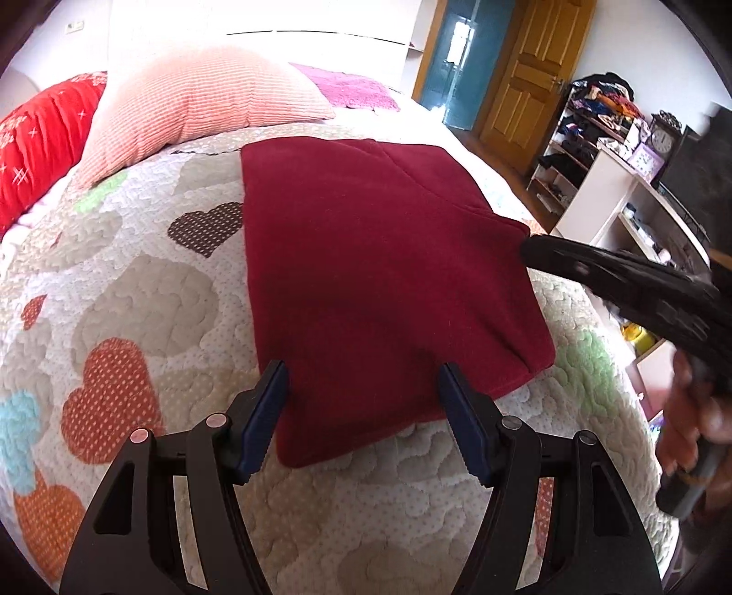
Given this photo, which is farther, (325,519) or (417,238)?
(417,238)

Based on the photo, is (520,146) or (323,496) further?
(520,146)

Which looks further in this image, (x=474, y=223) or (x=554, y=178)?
(x=554, y=178)

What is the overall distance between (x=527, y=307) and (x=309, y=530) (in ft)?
0.56

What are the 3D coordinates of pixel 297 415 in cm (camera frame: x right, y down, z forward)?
(-2.9, 5.0, 11.4)

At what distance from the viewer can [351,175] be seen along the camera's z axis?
19.4 cm

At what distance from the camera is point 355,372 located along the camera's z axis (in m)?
0.12

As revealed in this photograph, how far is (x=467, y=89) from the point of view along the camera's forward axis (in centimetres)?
226.9

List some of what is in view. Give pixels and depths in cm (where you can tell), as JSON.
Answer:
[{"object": "purple cloth", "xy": [352, 89], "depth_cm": 53.3}, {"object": "clock", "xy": [647, 162]}, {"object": "heart-patterned quilt", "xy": [137, 298], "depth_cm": 16.1}, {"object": "pink ribbed pillow", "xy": [201, 101], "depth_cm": 26.8}, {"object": "dark red garment", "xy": [380, 256], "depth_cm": 15.4}]

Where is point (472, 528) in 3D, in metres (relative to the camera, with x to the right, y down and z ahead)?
(0.061, 0.126, 0.108)

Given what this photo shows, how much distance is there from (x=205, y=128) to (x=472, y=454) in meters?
0.47

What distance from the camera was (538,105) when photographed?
1.61 meters

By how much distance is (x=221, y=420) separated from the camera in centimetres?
7.1

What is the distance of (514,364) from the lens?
0.453ft

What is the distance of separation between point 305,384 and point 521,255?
0.13m

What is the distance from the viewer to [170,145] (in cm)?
30.3

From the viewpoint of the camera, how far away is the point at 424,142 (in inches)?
16.85

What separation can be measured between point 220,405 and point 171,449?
0.07 metres
